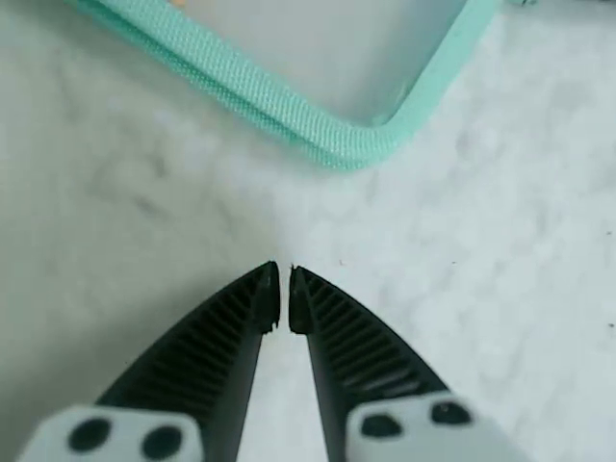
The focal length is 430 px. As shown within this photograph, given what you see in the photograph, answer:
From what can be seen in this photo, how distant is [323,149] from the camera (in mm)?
155

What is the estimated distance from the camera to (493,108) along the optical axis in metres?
0.181

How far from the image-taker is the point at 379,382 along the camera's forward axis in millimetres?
91

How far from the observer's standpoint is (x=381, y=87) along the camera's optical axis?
16.6 centimetres

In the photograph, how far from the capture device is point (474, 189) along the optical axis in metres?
0.178

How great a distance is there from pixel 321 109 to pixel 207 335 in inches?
3.72

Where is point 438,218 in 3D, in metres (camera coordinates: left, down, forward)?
(-0.049, -0.005, 0.175)

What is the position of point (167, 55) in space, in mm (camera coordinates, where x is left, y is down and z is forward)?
(52, -62, 153)

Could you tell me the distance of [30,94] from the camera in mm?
146

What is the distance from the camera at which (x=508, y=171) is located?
18.1 cm

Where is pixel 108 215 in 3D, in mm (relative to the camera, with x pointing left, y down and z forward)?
(72, -6, 149)

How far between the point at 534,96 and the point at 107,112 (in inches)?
6.66

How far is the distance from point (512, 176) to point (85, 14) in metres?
0.174

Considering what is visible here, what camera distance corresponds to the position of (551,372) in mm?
181

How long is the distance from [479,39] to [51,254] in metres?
0.181

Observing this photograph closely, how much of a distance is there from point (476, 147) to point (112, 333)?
0.155 m

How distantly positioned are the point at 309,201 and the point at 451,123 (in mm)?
68

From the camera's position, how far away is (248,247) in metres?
0.158
